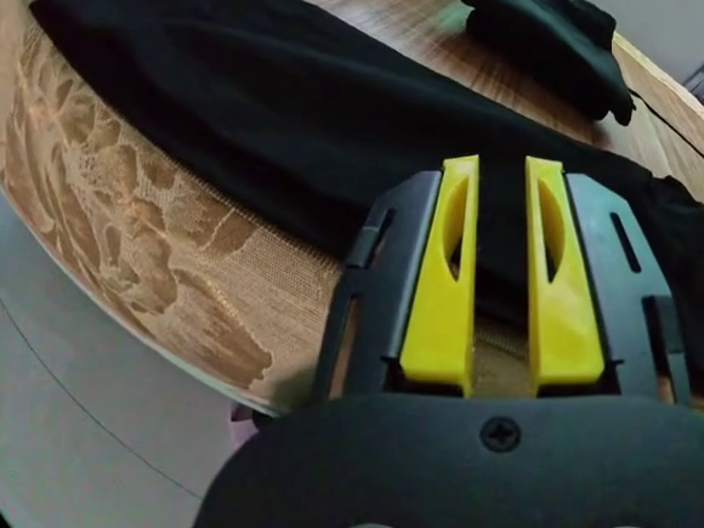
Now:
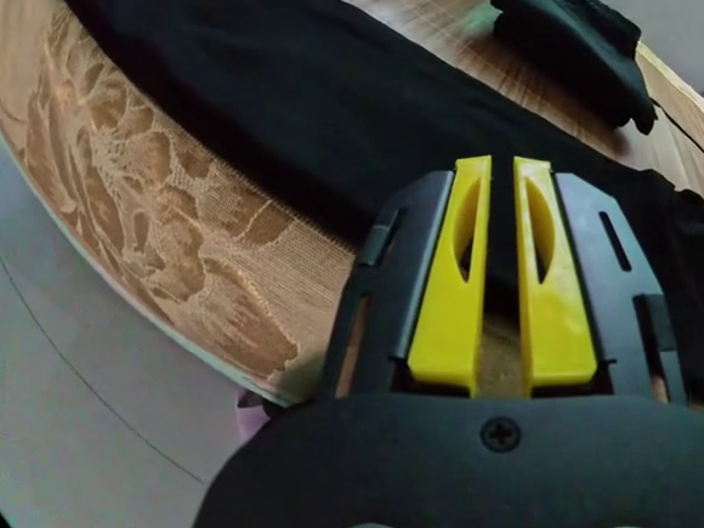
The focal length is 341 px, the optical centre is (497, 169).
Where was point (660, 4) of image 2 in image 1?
out of view
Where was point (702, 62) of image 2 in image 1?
[681, 52]
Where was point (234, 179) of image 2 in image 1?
[198, 188]
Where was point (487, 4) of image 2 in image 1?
[458, 1]
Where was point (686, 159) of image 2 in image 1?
[668, 149]
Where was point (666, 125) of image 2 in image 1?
[647, 116]
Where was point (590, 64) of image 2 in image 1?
[565, 57]
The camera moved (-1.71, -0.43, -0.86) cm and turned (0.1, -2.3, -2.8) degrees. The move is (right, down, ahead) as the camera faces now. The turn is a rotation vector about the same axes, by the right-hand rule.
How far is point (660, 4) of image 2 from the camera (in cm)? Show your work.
Same point in image 1: out of view, so can't triangulate
Depth by eye ≈ 321.2 cm
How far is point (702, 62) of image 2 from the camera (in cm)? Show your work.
Same point in image 1: (681, 52)
Lens distortion: too large to triangulate
Depth by eye ≈ 344.9 cm
